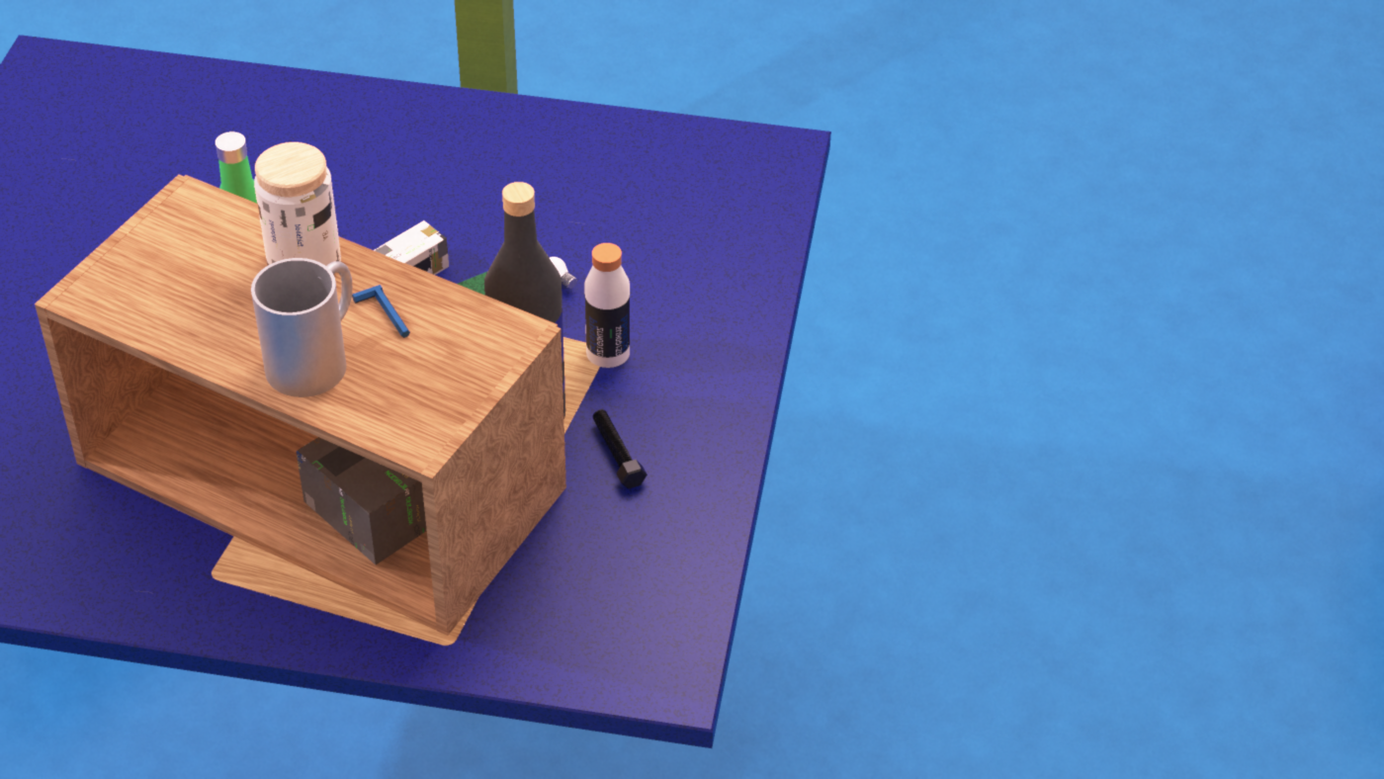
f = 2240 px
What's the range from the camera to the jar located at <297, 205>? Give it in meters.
2.06 m
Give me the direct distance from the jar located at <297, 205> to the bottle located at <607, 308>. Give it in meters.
0.39 m
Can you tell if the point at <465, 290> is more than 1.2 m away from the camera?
yes
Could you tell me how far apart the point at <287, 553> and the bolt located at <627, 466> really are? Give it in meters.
0.35 m
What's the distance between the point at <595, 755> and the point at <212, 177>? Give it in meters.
1.03 m
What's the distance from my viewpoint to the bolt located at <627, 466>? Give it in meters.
2.26 m
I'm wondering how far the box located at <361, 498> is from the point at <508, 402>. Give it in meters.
0.19 m
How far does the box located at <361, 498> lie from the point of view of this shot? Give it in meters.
2.14 m
